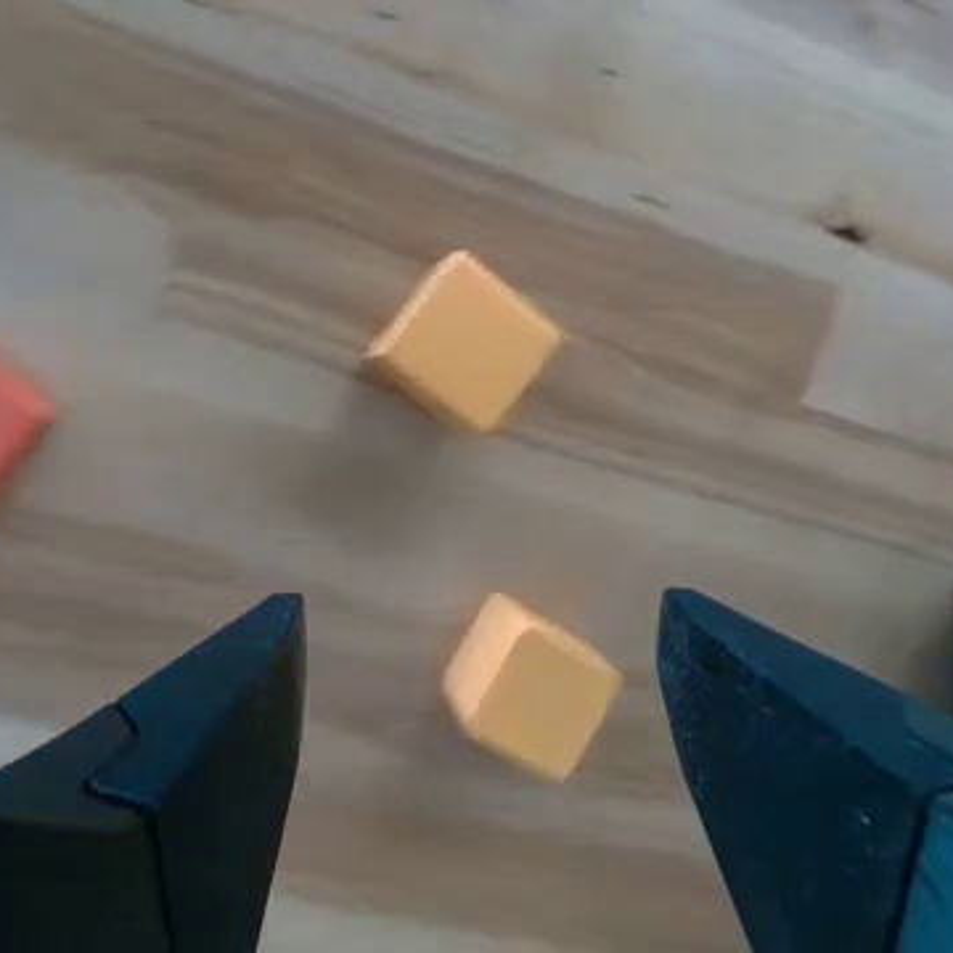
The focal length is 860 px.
Seen from the gripper's frame, the fingertips reach the orange cube by moving 1.8 centimetres to the right, 6.2 centimetres down and 7.8 centimetres forward.
